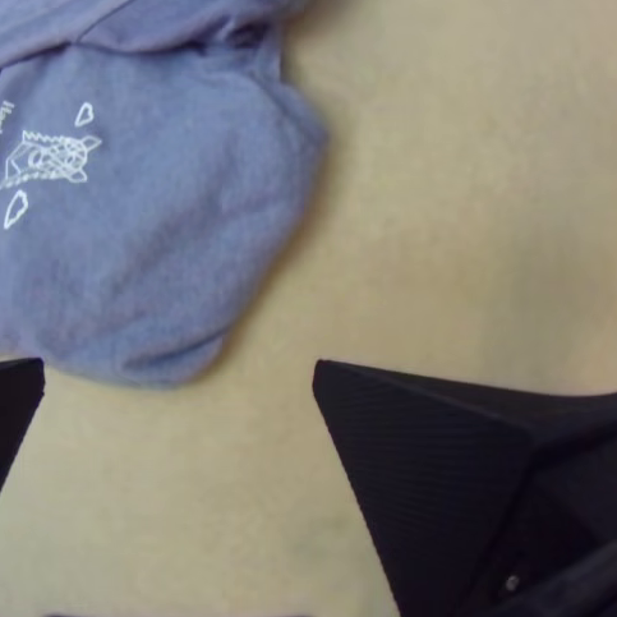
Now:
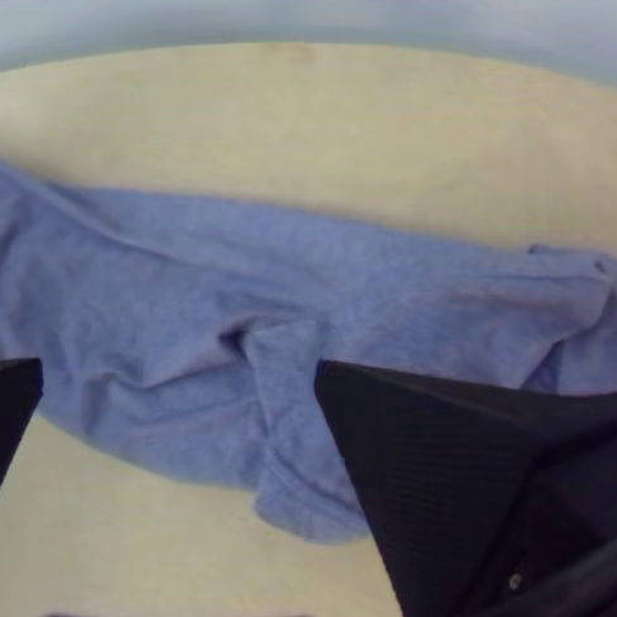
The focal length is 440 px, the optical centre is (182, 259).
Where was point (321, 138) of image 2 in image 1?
out of view
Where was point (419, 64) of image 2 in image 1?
out of view
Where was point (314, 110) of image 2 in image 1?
out of view
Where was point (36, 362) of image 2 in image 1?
on the gripper
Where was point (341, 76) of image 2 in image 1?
out of view
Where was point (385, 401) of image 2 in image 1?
on the gripper
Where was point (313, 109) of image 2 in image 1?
out of view
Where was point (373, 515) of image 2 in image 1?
on the gripper
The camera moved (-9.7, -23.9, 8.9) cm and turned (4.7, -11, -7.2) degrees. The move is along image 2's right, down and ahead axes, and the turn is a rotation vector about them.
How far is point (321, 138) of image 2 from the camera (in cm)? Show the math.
In image 1: out of view, so can't triangulate
Depth ~ 26.2 cm
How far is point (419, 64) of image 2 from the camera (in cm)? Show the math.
In image 1: out of view, so can't triangulate
Depth ~ 24.5 cm
